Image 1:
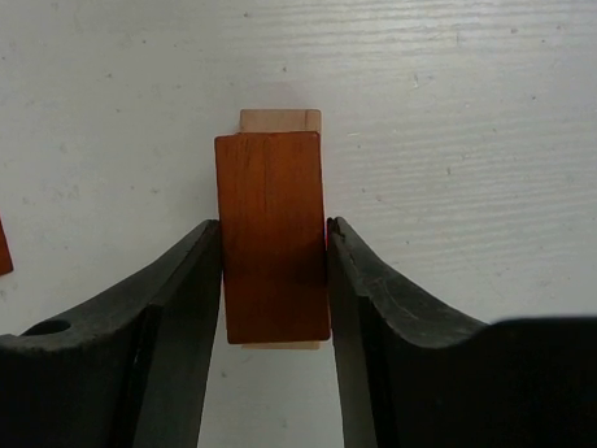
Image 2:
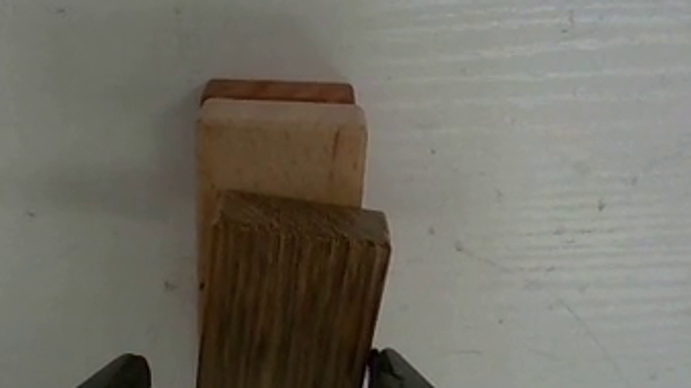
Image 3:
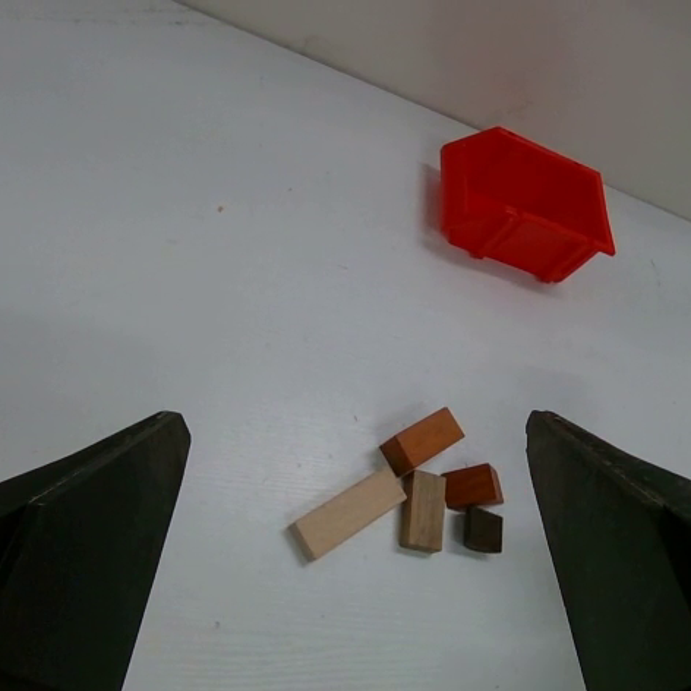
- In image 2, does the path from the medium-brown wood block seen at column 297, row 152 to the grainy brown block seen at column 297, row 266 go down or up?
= down
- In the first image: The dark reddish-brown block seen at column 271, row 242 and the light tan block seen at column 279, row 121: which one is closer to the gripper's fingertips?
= dark reddish-brown block
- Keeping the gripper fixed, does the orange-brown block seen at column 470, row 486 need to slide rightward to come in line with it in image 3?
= no
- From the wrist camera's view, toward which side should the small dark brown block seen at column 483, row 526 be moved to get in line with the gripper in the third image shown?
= left
